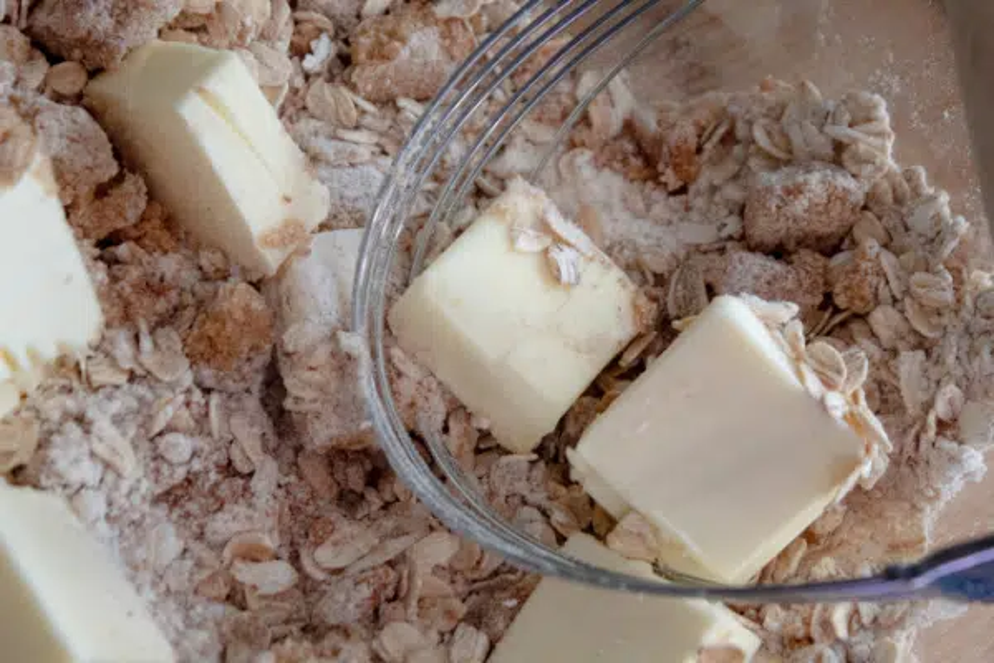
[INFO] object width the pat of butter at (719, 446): 3.0 cm
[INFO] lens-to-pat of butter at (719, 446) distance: 20.2 cm
